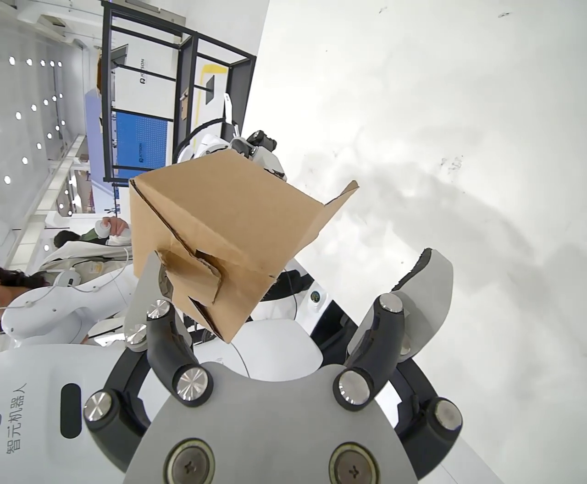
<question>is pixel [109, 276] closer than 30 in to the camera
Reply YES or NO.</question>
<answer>YES</answer>
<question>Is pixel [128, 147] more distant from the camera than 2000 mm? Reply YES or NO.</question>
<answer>YES</answer>
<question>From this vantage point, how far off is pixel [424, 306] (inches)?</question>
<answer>3.0 in</answer>
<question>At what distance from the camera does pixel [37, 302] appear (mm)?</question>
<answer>368 mm</answer>
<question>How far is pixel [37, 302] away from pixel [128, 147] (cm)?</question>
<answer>356.8 cm</answer>
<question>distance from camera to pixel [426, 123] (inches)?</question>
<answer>10.9 in</answer>
